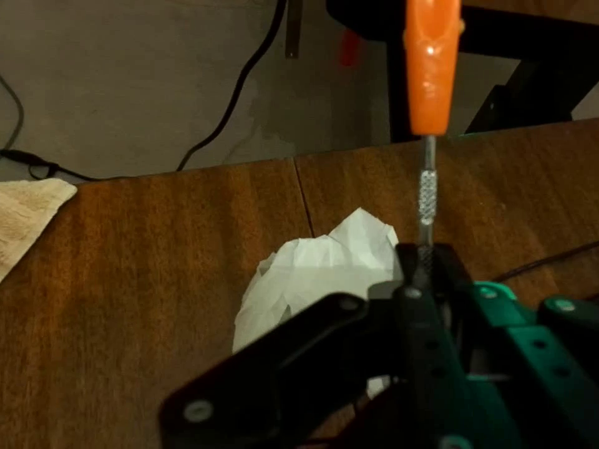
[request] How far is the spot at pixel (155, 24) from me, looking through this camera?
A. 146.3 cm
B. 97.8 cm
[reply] A. 146.3 cm
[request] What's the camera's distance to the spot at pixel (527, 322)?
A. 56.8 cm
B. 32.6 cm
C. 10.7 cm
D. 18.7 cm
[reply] C. 10.7 cm
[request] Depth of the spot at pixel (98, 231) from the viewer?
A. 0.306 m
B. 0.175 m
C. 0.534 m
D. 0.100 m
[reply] A. 0.306 m
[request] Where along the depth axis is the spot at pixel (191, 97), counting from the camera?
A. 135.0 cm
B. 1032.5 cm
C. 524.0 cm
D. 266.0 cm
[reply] A. 135.0 cm
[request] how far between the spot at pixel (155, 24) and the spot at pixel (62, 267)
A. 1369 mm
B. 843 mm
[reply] A. 1369 mm
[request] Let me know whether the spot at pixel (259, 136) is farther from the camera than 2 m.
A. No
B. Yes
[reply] A. No
